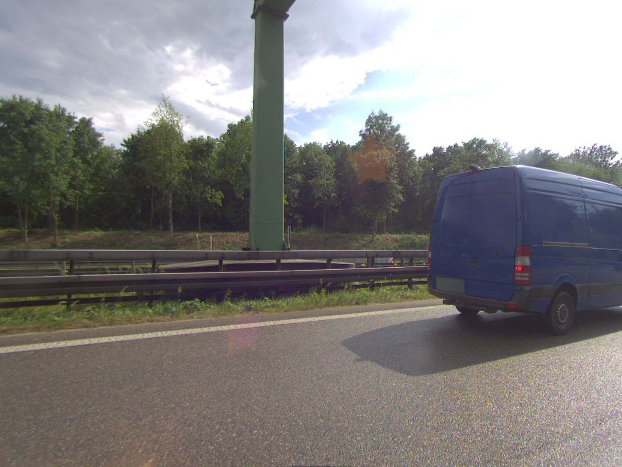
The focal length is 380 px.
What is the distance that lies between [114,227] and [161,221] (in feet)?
24.5

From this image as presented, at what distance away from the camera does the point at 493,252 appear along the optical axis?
5451 millimetres

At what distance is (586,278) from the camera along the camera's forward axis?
6422 mm

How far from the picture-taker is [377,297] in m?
8.95

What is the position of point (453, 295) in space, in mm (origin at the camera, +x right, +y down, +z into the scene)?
(2237, 937, 5948)

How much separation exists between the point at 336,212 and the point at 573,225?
202ft

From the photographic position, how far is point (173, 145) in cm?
4686

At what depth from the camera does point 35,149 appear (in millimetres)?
41977

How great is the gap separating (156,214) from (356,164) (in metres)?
32.3

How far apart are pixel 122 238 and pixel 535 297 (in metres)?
48.9

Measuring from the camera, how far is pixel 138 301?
7274 millimetres

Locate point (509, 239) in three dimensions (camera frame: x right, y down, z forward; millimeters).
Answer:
(2869, 82, 5423)

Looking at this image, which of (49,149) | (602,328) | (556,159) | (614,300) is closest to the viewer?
(602,328)

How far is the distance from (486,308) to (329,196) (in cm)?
5342

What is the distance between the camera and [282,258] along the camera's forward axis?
900 cm

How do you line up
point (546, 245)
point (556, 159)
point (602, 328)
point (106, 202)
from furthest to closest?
point (556, 159) → point (106, 202) → point (602, 328) → point (546, 245)

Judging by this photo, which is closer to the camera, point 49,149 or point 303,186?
point 49,149

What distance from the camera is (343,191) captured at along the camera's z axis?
60.9 metres

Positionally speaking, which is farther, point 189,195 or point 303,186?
point 303,186

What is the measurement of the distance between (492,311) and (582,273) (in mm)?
2253

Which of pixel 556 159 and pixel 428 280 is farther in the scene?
pixel 556 159

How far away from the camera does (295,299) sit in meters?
8.01

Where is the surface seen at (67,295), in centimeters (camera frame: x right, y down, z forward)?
(-422, 103, 678)
